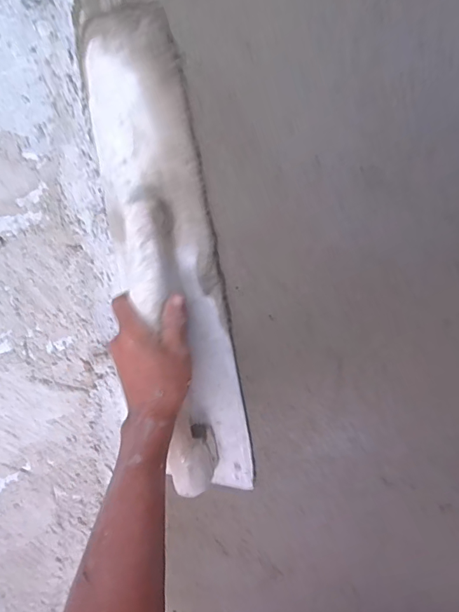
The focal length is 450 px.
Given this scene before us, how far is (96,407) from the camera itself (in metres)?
0.60

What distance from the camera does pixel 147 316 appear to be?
41.4cm

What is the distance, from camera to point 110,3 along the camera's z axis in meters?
0.40

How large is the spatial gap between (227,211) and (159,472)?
24.2 centimetres

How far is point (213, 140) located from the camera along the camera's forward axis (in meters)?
0.40

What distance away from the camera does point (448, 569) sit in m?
0.47

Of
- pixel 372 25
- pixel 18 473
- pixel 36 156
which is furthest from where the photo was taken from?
pixel 18 473

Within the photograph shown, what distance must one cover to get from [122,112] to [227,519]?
487 millimetres

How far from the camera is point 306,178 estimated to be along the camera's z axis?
0.39 m

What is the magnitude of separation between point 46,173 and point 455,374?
475mm

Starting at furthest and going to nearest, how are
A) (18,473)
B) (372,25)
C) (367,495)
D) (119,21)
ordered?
(18,473)
(367,495)
(119,21)
(372,25)

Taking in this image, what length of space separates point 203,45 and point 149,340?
0.24m

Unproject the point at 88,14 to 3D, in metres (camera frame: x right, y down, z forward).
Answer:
(-0.120, -0.243, 0.408)

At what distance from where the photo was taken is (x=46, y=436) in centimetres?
67.7

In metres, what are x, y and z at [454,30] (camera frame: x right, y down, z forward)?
(0.148, -0.179, 0.326)

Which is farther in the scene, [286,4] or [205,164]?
[205,164]

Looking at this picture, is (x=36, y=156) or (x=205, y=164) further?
(x=36, y=156)

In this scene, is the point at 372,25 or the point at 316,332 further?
the point at 316,332

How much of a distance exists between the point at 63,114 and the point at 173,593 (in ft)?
2.28

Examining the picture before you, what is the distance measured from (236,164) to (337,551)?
1.471ft

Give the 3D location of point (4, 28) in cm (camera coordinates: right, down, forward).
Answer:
(-22.5, -27.3, 47.6)

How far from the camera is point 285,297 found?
16.97 inches

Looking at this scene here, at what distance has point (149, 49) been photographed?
15.31 inches
